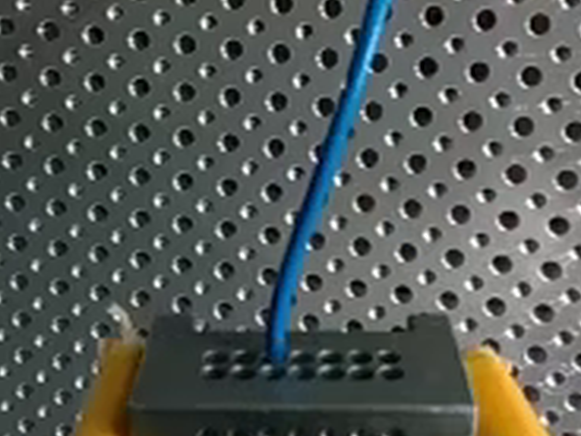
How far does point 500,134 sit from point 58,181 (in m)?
0.195

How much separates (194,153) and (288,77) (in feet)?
0.178

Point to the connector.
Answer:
(301, 368)

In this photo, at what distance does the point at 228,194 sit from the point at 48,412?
0.508 feet

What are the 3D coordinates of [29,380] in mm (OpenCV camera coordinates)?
(-129, 81, 469)

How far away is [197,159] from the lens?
16.19 inches

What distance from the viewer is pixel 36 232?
0.439 m

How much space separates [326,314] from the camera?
424 millimetres

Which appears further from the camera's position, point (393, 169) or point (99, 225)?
point (99, 225)

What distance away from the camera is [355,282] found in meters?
0.423

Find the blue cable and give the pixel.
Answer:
(333, 150)

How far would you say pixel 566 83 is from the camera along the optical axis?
14.57 inches

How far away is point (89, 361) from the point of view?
458 millimetres

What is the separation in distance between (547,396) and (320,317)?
0.106 metres

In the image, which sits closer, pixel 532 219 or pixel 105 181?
pixel 532 219

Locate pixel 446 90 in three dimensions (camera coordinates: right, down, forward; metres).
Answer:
(0.063, -0.052, 0.384)

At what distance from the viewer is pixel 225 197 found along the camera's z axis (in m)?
0.414

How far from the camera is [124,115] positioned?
41.0 cm

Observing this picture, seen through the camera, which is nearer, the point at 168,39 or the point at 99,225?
the point at 168,39
